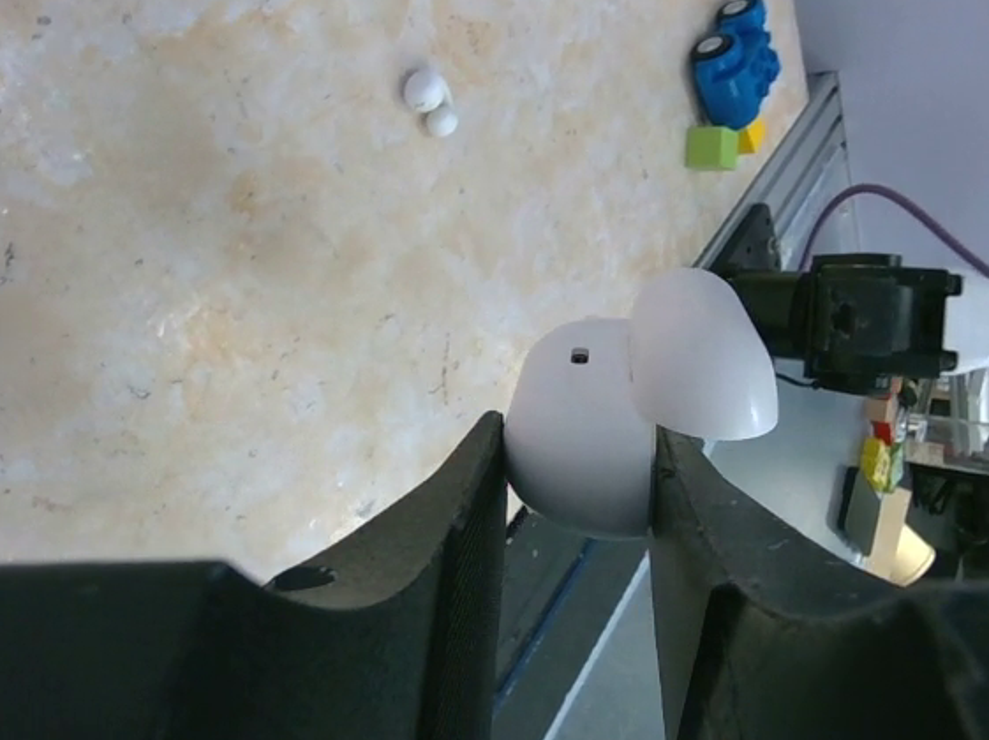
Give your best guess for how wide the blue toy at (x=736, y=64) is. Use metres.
0.056 metres
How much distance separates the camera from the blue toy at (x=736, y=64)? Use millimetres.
490 millimetres
